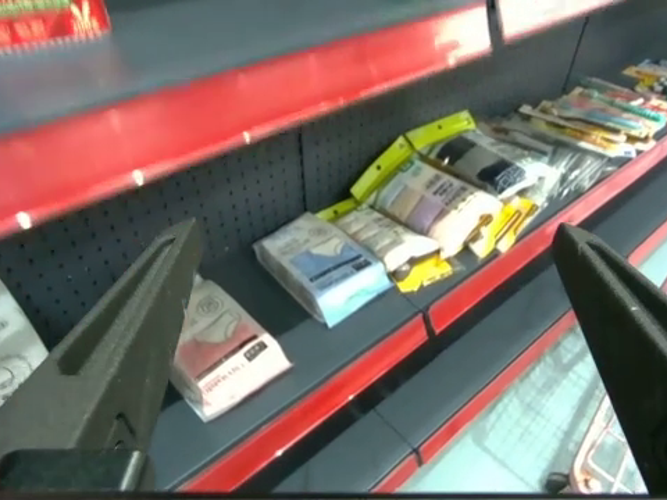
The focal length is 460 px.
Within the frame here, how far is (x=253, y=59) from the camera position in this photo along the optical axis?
281 millimetres

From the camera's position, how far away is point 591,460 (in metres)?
0.93

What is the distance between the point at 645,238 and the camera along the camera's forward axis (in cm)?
129.7

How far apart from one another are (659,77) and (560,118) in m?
0.45

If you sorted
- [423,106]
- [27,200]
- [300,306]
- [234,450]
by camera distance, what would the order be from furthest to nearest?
[423,106]
[300,306]
[234,450]
[27,200]

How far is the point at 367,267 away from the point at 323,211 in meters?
0.19

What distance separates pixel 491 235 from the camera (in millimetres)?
731

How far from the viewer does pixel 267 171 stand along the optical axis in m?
0.74

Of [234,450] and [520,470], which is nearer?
[234,450]

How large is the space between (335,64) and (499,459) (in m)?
0.96

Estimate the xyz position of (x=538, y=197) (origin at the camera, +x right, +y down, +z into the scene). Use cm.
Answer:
(34.5, -8.7, 76.3)

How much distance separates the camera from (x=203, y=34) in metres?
0.31

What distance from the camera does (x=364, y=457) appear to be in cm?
88.0

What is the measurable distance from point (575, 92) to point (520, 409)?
0.79 metres

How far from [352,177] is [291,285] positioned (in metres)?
0.28

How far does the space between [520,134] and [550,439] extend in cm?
68.2

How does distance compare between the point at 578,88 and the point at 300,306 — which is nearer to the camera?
the point at 300,306

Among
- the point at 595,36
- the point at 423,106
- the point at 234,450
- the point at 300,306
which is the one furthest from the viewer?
the point at 595,36

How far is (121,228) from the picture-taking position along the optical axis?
0.64 metres

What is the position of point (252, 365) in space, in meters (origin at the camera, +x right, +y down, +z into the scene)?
(-0.100, 0.142, 0.558)

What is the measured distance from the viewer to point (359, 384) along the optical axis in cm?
61.1

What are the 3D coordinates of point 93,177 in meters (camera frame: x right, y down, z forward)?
(-0.129, -0.039, 0.247)
